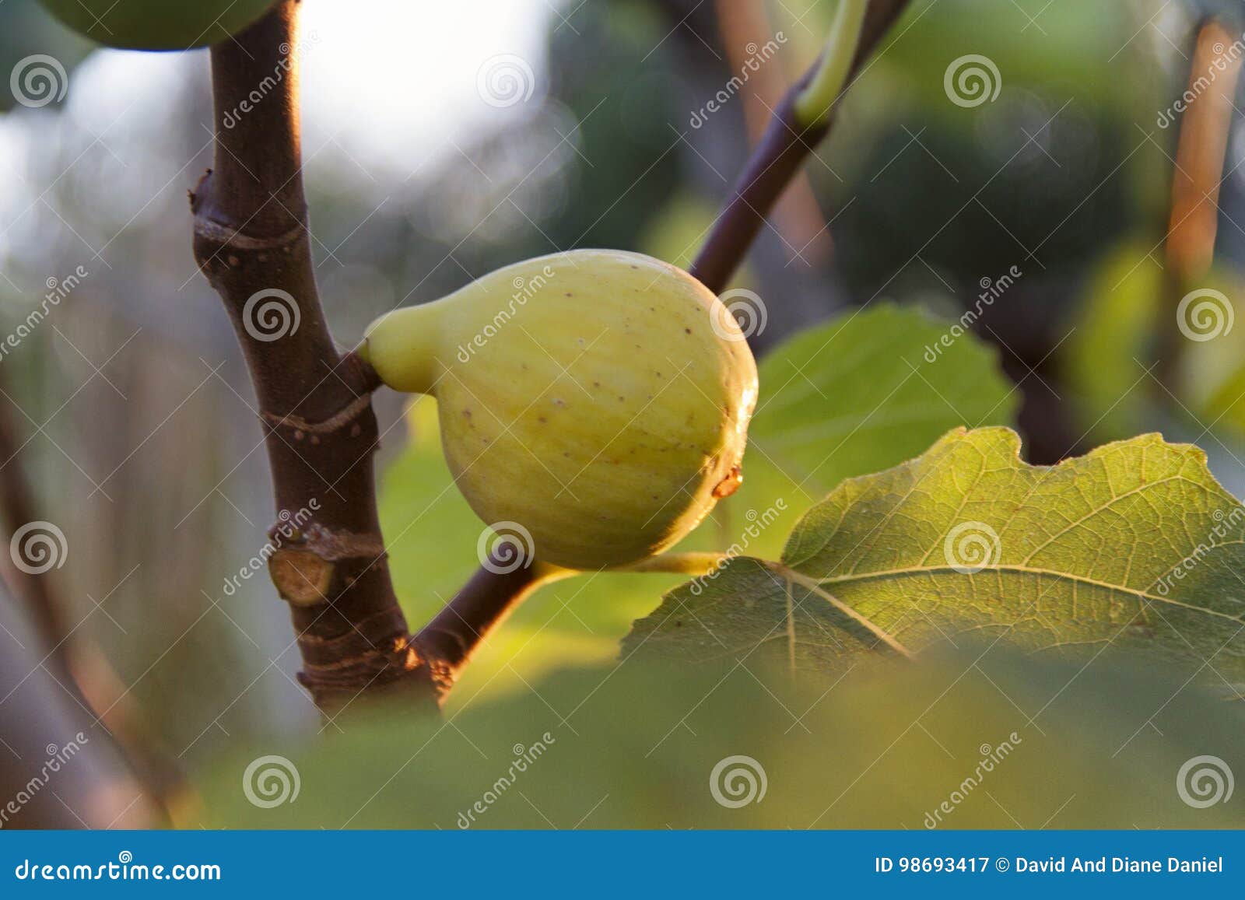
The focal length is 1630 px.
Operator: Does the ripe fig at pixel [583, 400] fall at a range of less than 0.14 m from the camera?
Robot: nope
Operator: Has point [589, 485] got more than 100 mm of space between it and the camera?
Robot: yep
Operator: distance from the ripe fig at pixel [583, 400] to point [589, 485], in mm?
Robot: 12 mm
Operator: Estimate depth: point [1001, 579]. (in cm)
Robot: 24.1 cm
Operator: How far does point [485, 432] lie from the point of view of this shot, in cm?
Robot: 23.7 cm
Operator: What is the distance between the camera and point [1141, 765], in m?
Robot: 0.167 m
